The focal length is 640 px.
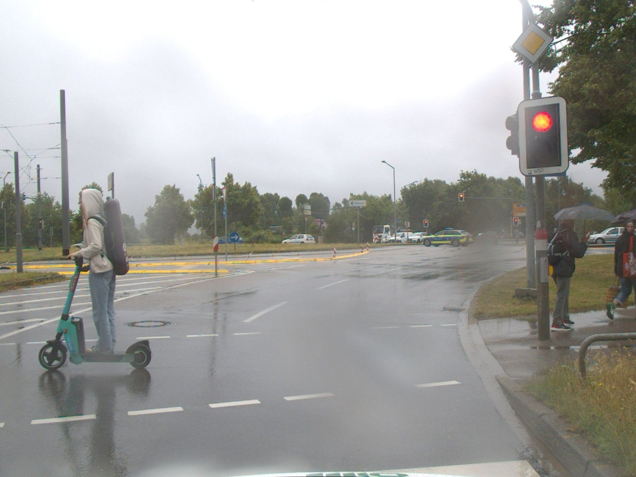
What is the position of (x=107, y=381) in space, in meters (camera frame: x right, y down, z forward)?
(-2.25, 1.46, 6.87)

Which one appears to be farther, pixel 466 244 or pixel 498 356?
pixel 466 244

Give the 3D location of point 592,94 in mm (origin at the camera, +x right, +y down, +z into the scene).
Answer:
(6748, -3379, 15683)

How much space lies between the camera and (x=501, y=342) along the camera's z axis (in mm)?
8822

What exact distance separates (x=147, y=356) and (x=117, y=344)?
0.34 m

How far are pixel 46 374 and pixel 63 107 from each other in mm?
31123

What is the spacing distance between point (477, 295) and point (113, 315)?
28.9ft

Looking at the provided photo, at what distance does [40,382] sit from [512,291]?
10.6 meters

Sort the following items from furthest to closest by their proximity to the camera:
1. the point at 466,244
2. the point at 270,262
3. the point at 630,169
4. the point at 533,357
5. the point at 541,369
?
the point at 466,244 → the point at 270,262 → the point at 630,169 → the point at 533,357 → the point at 541,369

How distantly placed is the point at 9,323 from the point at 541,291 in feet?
31.6

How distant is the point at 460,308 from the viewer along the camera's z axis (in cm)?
1284

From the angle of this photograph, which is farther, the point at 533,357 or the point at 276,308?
the point at 276,308

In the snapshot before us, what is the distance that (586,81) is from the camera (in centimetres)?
1642

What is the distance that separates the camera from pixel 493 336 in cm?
923

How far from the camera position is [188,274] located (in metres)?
21.5

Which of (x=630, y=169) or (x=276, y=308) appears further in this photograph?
(x=630, y=169)

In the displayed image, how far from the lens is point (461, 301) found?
13932 mm

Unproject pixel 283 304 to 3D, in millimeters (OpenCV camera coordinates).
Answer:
(-702, 1287, 13158)

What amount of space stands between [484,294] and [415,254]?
64.6 feet

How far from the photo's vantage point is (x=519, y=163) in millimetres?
8951

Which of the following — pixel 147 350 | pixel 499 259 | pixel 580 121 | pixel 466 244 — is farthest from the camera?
pixel 466 244

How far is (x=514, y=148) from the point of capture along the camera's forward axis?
8.85 meters

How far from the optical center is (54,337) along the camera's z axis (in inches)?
272
